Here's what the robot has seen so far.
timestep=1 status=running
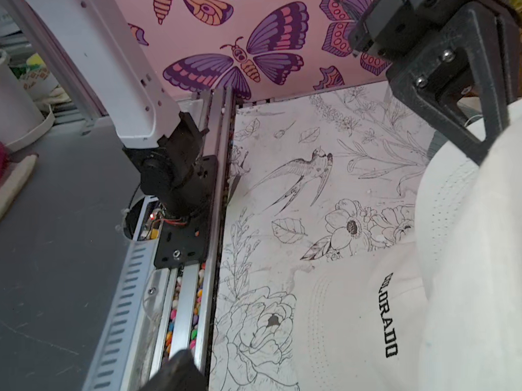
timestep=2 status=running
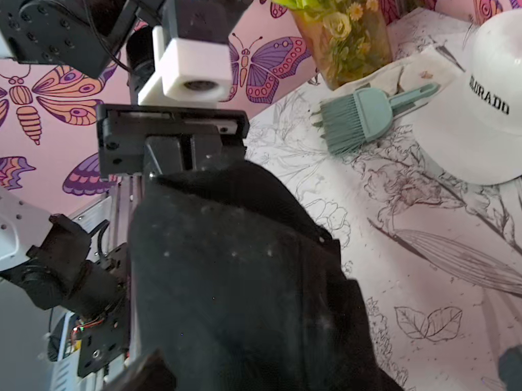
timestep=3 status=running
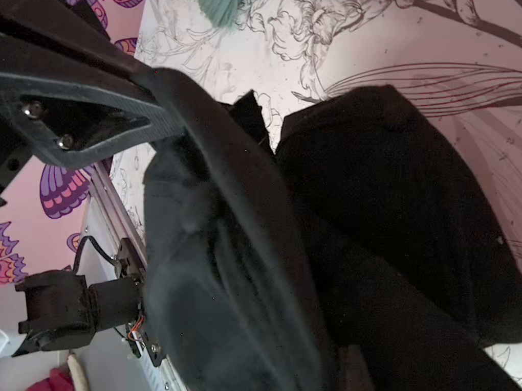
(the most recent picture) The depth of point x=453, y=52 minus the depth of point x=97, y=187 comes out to -57.9 cm.
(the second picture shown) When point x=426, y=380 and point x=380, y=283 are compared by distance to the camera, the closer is point x=426, y=380.
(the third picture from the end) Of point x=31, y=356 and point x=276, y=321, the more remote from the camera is point x=31, y=356.
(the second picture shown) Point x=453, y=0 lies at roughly 61.9 cm from the camera.
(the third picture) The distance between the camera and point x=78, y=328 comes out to 51.8 cm.
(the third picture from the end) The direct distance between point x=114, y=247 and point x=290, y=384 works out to 33.2 cm.
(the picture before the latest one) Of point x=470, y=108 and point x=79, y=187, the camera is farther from point x=79, y=187.
